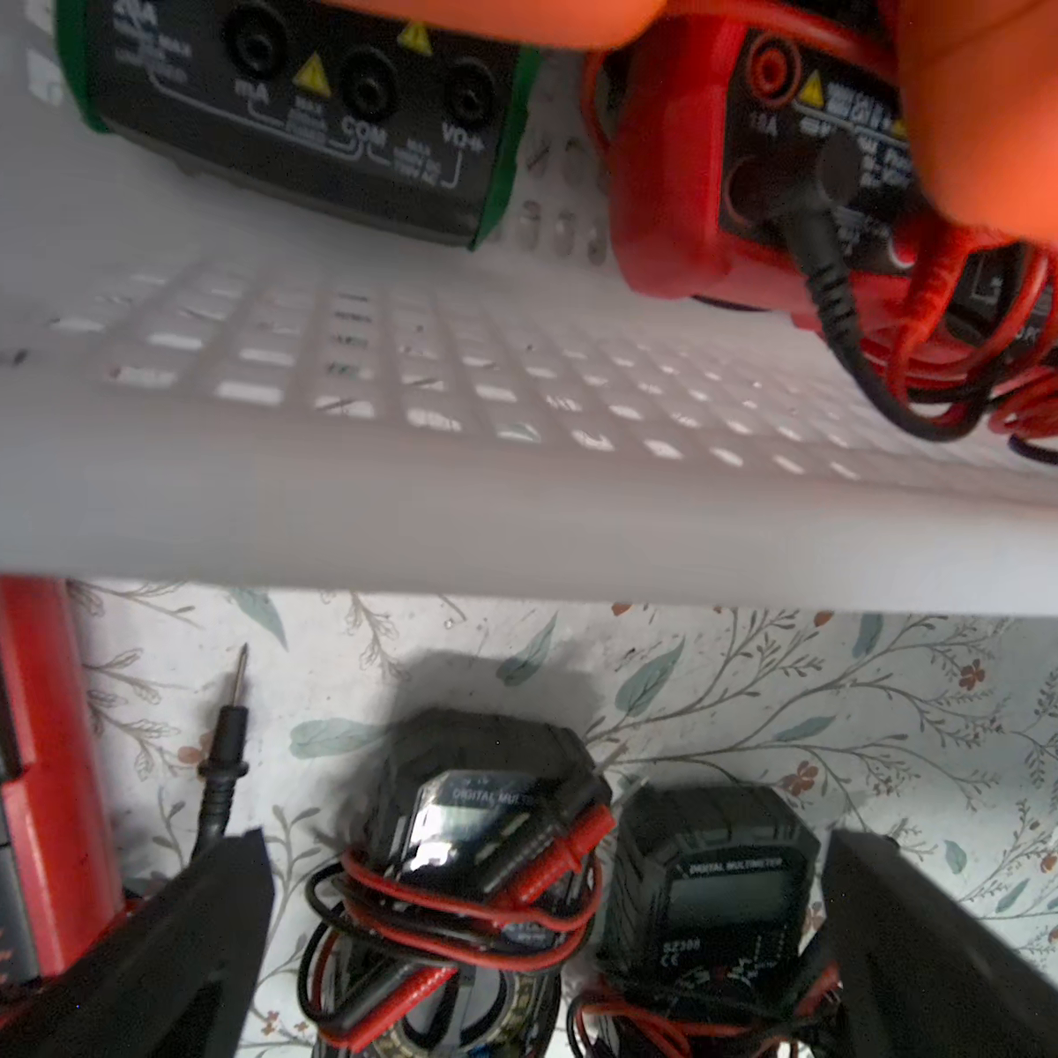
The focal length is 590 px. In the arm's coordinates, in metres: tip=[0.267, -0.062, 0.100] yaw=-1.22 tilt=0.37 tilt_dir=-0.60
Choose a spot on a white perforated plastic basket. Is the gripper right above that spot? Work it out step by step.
White perforated plastic basket: pixel (42, 354)
Going straight down, the gripper lands at: (447, 630)
Gap right in the image ≈ -0.052 m
Gap up in the image ≈ 0.074 m
Image right, in the arm's axes = (cos(yaw), sin(yaw)) = (cos(-1.22), sin(-1.22)) = (0.344, -0.939)
Image up, in the arm's axes = (-sin(yaw), cos(yaw)) = (0.939, 0.344)
Move = gap right × image right + gap up × image up = -0.052 × (0.344, -0.939) + 0.074 × (0.939, 0.344) = (0.052, 0.074) m
Goal = tip + move = (0.267, -0.062) + (0.052, 0.074) = (0.319, 0.012) m
Distance to move = √(0.052² + 0.074²) = 0.090 m
Lined up (within 0.02 m)? 0.090 ≥ 0.02, so no
